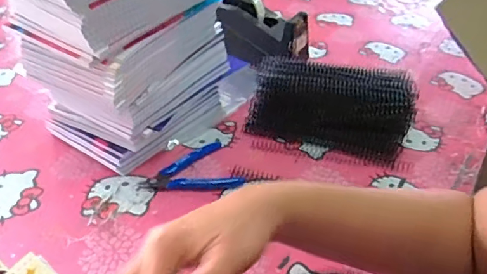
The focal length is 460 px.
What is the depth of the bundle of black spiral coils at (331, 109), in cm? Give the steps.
Edges: (255, 91), (413, 120)
Physical size ≈ 23.7 cm
Apparent size = √((413 - 255)² + (120 - 91)²) = 161 px
Distance from the camera = focal length × physical size / apparent size = 460 × 23.7 / 161 = 67.7 cm
